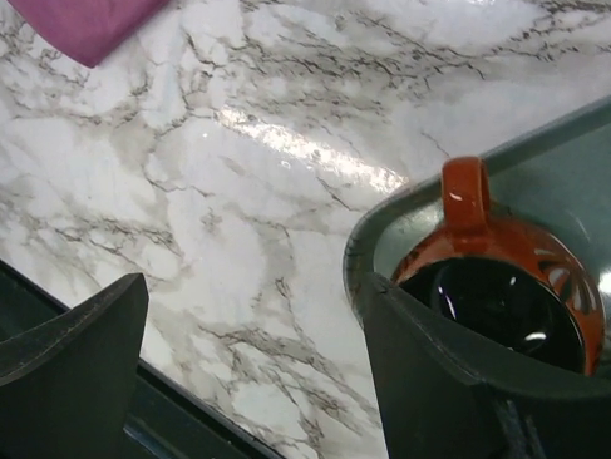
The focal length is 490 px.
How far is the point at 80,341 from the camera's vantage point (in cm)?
9.5

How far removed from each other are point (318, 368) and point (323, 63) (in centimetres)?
17.8

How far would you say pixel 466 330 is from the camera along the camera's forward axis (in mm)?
99

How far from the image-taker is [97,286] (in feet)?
1.249

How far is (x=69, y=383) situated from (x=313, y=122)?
7.70 inches

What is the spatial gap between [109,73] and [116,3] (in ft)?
0.147

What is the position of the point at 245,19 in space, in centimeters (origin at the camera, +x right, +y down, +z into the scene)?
(-3.2, -11.2, 25.8)

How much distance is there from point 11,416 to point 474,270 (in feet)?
0.512

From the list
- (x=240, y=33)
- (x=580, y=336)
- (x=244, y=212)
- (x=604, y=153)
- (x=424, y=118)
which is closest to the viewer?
(x=580, y=336)

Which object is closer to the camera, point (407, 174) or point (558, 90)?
point (558, 90)

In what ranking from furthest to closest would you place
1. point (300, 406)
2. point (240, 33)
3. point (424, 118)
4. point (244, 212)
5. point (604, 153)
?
point (300, 406), point (244, 212), point (240, 33), point (424, 118), point (604, 153)

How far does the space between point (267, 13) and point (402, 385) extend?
0.690 feet

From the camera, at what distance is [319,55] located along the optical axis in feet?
0.809

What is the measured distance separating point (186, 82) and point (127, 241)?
129 millimetres

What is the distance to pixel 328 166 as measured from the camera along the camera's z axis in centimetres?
26.2

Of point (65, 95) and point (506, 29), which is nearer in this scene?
point (506, 29)

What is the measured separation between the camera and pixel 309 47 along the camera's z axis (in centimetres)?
24.7

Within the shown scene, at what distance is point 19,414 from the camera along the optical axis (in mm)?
72

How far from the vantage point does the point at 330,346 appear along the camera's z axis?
29.6 centimetres

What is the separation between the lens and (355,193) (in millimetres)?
260

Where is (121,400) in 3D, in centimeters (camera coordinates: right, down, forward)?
(-4.6, 4.3, 12.0)

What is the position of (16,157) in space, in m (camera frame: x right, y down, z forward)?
(-0.234, -0.058, 0.381)

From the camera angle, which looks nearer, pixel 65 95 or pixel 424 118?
pixel 424 118
